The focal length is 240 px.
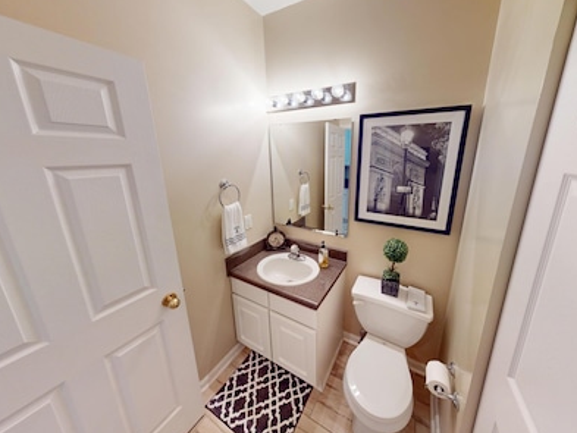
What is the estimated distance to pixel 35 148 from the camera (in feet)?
2.43

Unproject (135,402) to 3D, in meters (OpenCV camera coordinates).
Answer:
(-0.61, 0.77, 1.16)

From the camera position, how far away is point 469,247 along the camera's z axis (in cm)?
105

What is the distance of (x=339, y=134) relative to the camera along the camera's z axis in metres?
1.47

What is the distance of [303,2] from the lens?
138 cm

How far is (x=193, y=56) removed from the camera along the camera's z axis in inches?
50.1

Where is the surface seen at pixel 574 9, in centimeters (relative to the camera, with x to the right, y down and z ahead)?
(68, -48, 42)

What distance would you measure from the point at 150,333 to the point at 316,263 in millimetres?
997

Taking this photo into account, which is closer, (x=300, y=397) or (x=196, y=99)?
(x=196, y=99)

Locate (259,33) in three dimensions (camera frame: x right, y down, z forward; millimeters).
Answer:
(-159, -1284, 1556)

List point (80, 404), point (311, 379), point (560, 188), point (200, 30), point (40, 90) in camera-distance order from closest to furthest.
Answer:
point (560, 188), point (40, 90), point (80, 404), point (200, 30), point (311, 379)

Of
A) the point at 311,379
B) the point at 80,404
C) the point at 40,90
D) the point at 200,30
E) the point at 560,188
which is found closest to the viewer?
the point at 560,188

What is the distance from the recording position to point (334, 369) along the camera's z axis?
5.57 feet

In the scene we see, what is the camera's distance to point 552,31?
458mm

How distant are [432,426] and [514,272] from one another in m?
1.25

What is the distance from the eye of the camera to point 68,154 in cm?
80

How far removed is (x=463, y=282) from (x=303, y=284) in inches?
34.2

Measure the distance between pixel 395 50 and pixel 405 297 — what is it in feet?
4.69

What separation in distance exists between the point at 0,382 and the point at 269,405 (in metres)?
1.24

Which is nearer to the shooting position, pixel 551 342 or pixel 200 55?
pixel 551 342

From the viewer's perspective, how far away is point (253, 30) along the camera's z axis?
4.99 feet

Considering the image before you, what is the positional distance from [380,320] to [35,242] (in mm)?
1548

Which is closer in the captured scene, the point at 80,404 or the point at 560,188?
the point at 560,188
